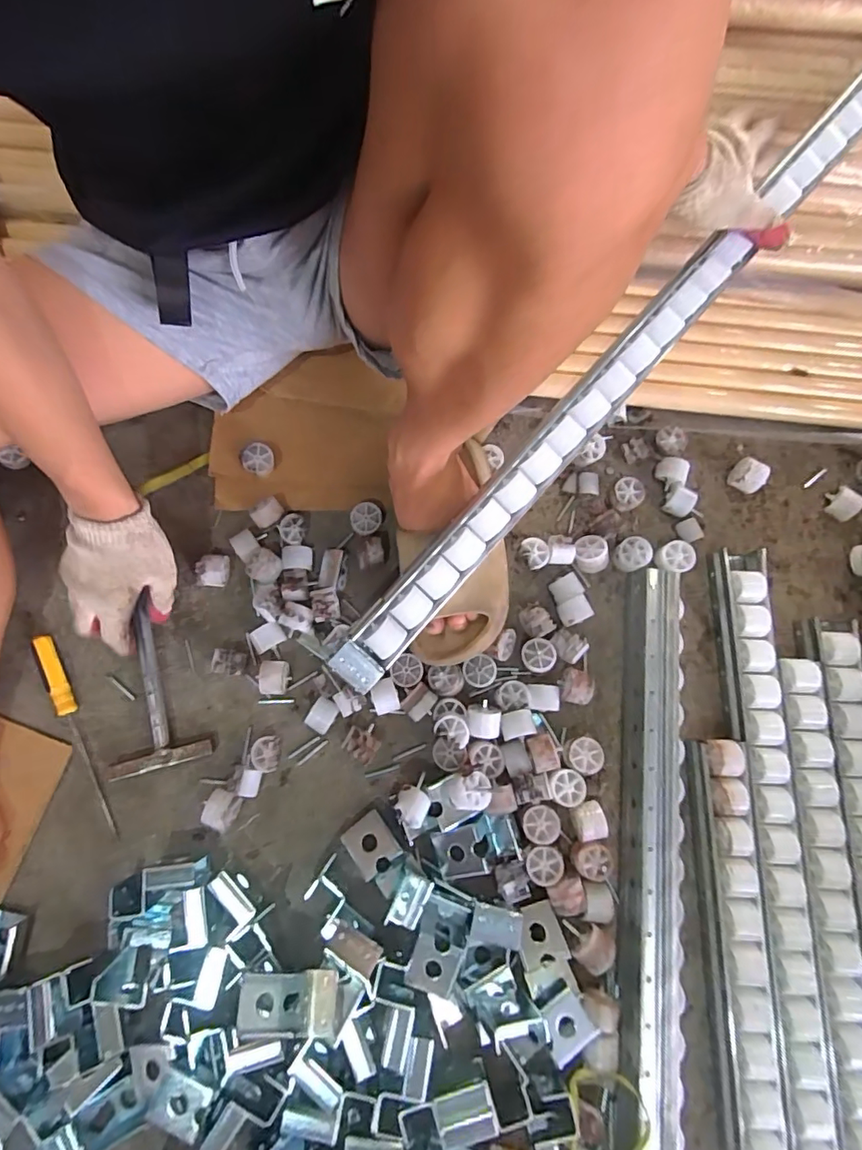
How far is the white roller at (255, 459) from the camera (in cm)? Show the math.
Edges: (239, 459), (275, 459)
Real span ≈ 4.1 cm
Apparent span = 275 - 239 = 36 px
Focal length ≈ 520 px
Distance = focal length * real span / apparent span = 520 * 4.1 / 36 = 59.2 cm
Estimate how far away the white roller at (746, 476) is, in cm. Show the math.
Edges: (732, 467), (765, 485)
Real span ≈ 4.3 cm
Apparent span = sqrt((765 - 732)^2 + (485 - 467)^2) = 38 px
Distance = focal length * real span / apparent span = 520 * 4.3 / 38 = 58.8 cm
